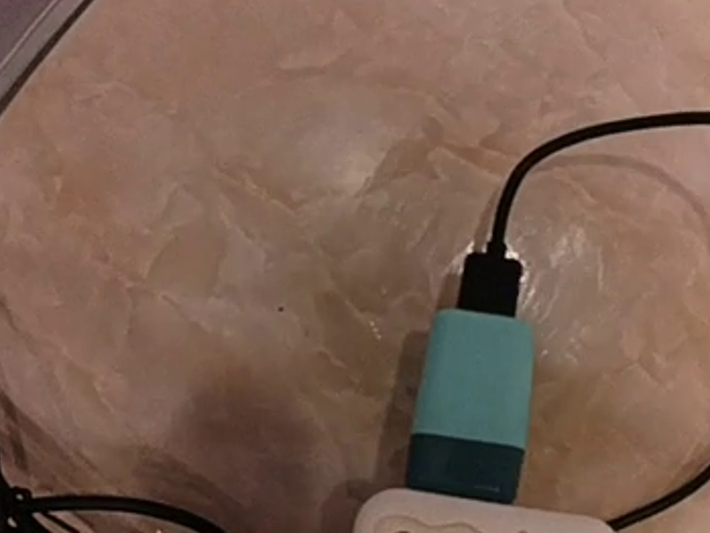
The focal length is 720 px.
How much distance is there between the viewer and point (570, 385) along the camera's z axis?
0.669 ft

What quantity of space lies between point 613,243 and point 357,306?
0.262ft

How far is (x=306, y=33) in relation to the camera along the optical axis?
0.723ft

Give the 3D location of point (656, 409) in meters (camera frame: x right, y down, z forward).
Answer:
(0.091, 0.043, 0.202)

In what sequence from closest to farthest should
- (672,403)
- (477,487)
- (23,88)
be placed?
1. (477,487)
2. (672,403)
3. (23,88)

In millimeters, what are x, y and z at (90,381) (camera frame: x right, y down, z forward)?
(-82, 34, 209)

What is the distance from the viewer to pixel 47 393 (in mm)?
209

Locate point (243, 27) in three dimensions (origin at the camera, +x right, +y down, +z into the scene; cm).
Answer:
(-3.7, -7.7, 22.2)

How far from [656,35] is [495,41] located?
0.181 ft

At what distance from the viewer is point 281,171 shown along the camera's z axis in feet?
0.705

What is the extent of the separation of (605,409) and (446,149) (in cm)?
9.2

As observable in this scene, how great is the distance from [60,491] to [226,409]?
6.2 cm

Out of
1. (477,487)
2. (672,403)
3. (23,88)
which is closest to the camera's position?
(477,487)

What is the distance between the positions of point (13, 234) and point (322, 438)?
0.119 metres

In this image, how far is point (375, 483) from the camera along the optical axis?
203mm

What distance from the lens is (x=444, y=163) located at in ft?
0.700

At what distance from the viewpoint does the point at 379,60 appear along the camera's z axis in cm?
21.8

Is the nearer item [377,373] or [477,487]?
[477,487]

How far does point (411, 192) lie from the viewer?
0.698ft

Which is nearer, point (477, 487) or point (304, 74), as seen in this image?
point (477, 487)

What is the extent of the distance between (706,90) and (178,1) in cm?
17.6

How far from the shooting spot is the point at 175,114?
0.219 m
